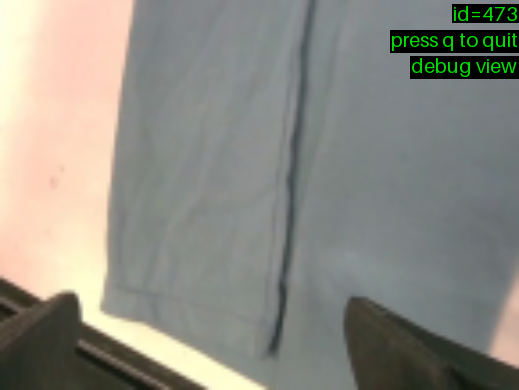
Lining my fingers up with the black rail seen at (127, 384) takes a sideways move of 0.070 metres left.
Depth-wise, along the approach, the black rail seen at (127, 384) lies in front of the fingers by 0.065 metres.
